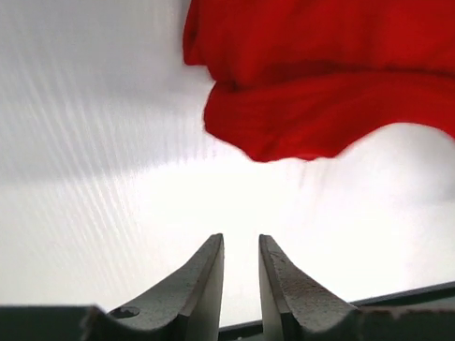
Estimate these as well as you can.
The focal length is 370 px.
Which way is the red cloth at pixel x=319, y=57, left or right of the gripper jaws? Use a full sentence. Relative to the gripper, the red cloth at pixel x=319, y=57 is on the right.
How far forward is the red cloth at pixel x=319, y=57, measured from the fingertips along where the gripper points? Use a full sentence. The along-axis distance from the fingertips to the red cloth at pixel x=319, y=57 works out to 0.047 meters.
